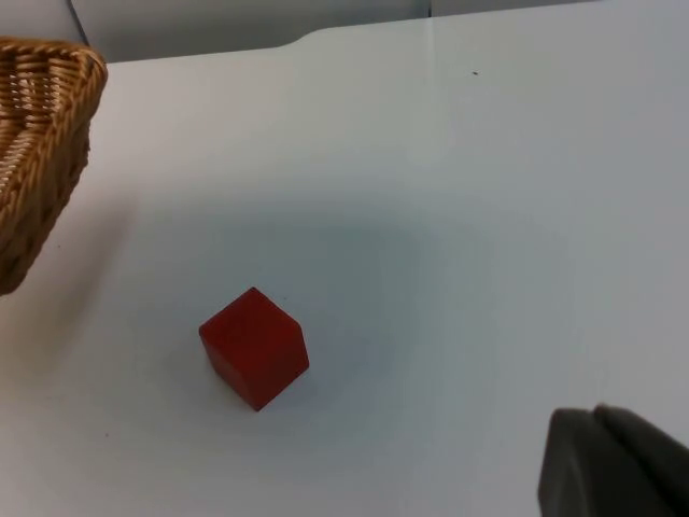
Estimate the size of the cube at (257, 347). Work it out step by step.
Actual size ≈ 6.8 cm
Endpoints: (223, 309), (289, 384)
Size in pixels = √((289 − 223)² + (384 − 309)²) = 100 px
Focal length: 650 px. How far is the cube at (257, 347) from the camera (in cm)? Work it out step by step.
Depth = focal length × actual size ÷ size in pixels = 650 × 6.8 ÷ 100 = 44.2 cm
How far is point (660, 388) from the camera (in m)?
0.426
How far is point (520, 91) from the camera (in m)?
0.642
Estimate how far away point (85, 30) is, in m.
0.790
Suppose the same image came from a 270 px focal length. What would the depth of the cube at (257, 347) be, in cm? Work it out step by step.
Depth = focal length × actual size ÷ size in pixels = 270 × 6.8 ÷ 100 = 18.4 cm
